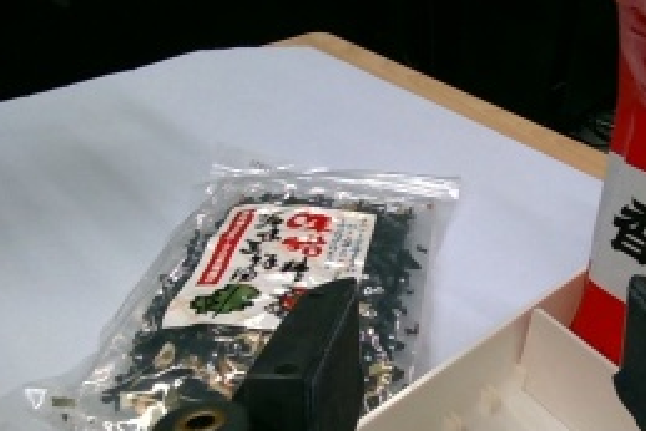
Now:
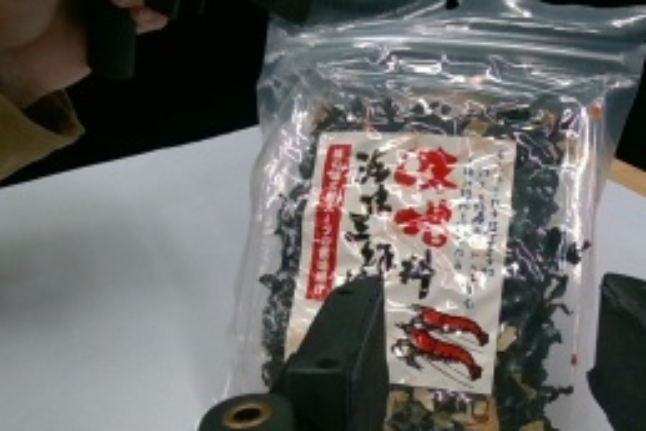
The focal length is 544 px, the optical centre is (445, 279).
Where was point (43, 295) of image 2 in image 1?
out of view
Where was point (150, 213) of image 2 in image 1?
out of view
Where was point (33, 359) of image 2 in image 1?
out of view
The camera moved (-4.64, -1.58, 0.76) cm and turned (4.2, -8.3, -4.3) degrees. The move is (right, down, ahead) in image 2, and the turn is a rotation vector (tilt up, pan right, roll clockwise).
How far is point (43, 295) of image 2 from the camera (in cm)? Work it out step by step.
Match in image 1: out of view, so can't triangulate
Depth ≈ 38.6 cm
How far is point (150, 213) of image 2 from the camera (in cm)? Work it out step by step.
Match in image 1: out of view, so can't triangulate
Depth ≈ 47.2 cm
